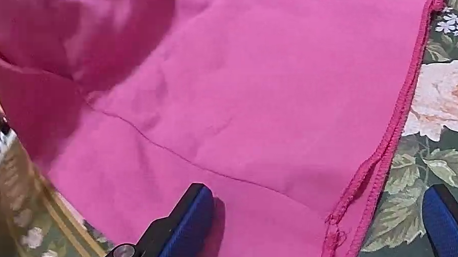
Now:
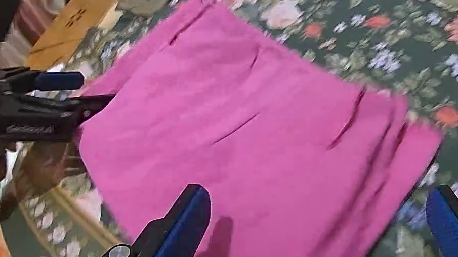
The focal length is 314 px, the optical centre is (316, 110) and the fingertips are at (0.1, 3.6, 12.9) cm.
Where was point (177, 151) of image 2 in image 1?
[200, 133]
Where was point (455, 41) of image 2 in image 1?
out of view
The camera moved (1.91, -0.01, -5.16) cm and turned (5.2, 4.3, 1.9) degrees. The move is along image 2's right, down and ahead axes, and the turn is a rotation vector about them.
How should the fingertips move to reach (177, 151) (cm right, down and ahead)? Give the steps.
Same point in image 1: (200, 133)
Lens distortion: large, but it has little effect on this depth
Corrected for the turn = (200, 133) rotated by (-5.2, -4.3, -1.9) degrees = (172, 168)
Disparity in y = 168 - 151 = 17 px
Pixels from centre = 168 - 110 = 58 px
Depth = (focal length · move down - pixels from centre · move ahead) / disparity = (314 · (-0.01) - 58 · (-5.16)) / 17 = (-3.14 - (-299.28)) / 17 = 296.14 / 17 = 17.4 cm
Right of the camera ≈ -8.4 cm
Down from the camera ≈ 2.5 cm
Offset = (right, down, depth) - fingertips = (-8.4, 2.5, 17.4) - (0.1, 3.6, 12.9) = (-8.5, -1.1, 4.5) cm
Between the fingers? no
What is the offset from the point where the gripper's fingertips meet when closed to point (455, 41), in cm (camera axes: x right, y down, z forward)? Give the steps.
Same point in image 1: out of view, so can't triangulate
Depth ≈ 25.8 cm
Right of the camera ≈ 12.5 cm
Down from the camera ≈ -6.2 cm
Offset = (right, down, depth) - fingertips = (12.5, -6.2, 25.8) - (0.1, 3.6, 12.9) = (12.4, -9.8, 12.9) cm
Between the fingers? no
